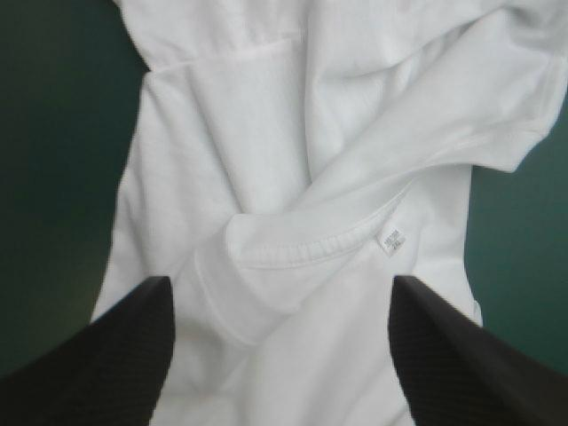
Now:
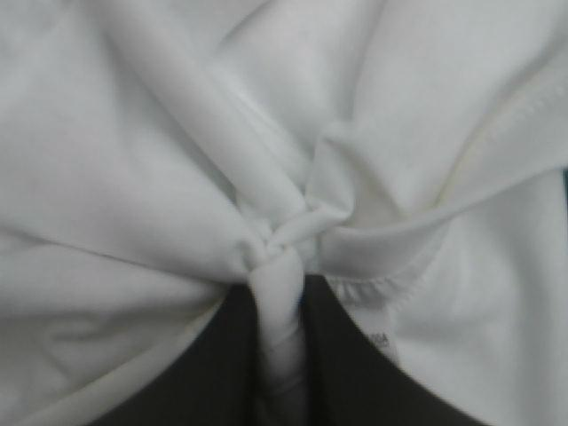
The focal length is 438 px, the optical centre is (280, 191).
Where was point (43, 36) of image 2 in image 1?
[378, 56]
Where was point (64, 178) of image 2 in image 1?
[376, 113]
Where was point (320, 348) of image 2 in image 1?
on the gripper
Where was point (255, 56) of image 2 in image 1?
[461, 89]
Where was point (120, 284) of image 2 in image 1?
[387, 164]
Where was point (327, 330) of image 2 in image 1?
on the gripper
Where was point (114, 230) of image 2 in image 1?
[391, 141]
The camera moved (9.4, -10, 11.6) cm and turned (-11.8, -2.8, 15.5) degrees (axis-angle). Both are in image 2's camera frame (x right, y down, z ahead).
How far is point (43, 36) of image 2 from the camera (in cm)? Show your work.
In image 1: (378, 56)
Lens distortion: small
Without the rotation = (378, 56) rotated by (11.8, 2.8, -15.5) degrees = (354, -80)
Disparity in x = 354 - 43 = 311 px
Pixels from centre = 354 - 280 = 74 px
Depth = (focal length × move right - pixels from centre × move ahead) / disparity = (438 × 9.4 - 74 × 11.6) / 311 = (4117.2 - 858.4) / 311 = 3258.8 / 311 = 10.5 cm
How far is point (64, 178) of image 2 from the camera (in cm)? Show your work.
In image 1: (376, 113)
Lens distortion: small
Without the rotation = (376, 113) rotated by (11.8, 2.8, -15.5) degrees = (367, -14)
Disparity in x = 367 - 64 = 303 px
Pixels from centre = 367 - 280 = 87 px
Depth = (focal length × move right - pixels from centre × move ahead) / disparity = (438 × 9.4 - 87 × 11.6) / 303 = (4117.2 - 1009.2) / 303 = 3108 / 303 = 10.3 cm
